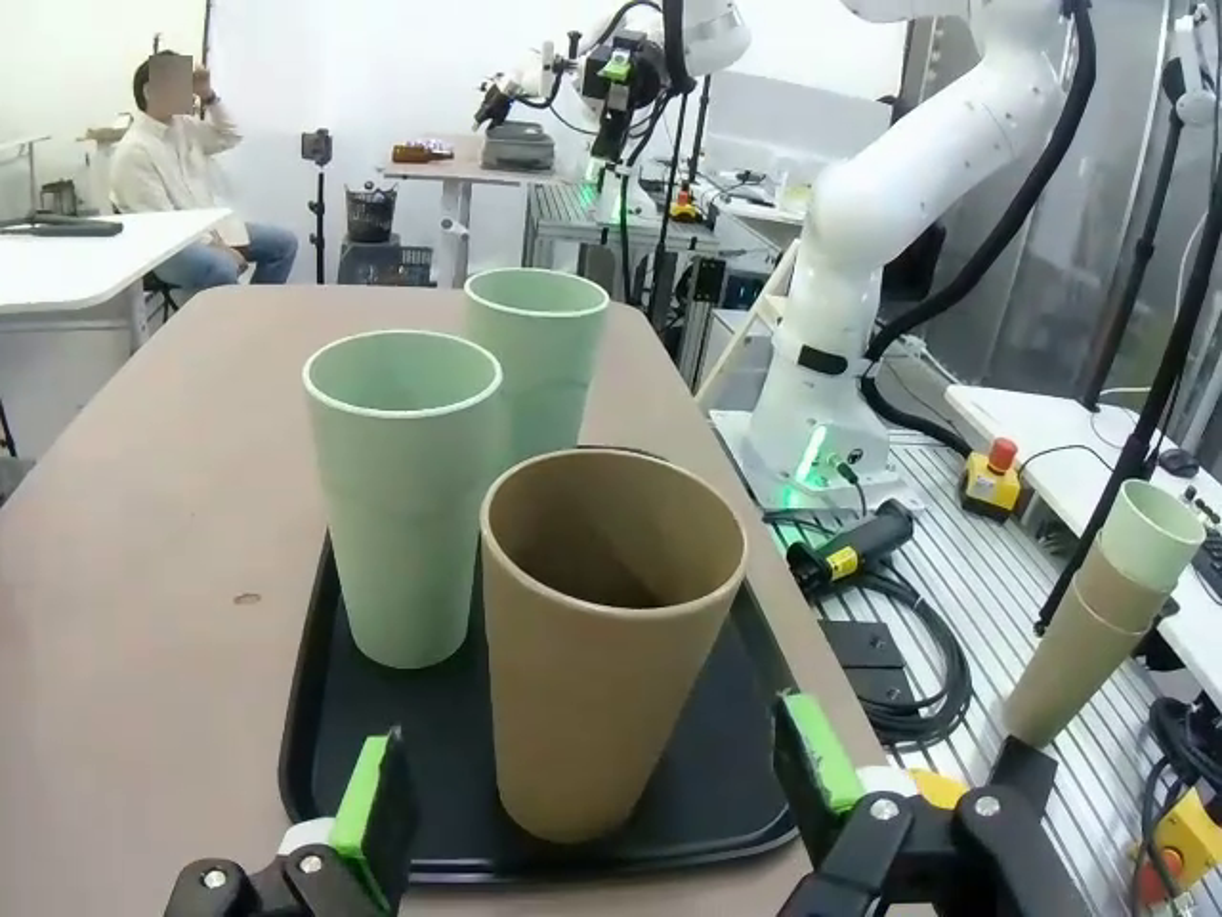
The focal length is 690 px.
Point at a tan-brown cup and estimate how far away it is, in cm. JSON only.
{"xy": [613, 549], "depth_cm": 25.5}
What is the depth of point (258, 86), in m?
2.423
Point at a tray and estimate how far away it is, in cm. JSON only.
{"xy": [711, 807], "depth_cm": 28.8}
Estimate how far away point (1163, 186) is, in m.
0.816
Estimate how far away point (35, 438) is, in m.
1.754
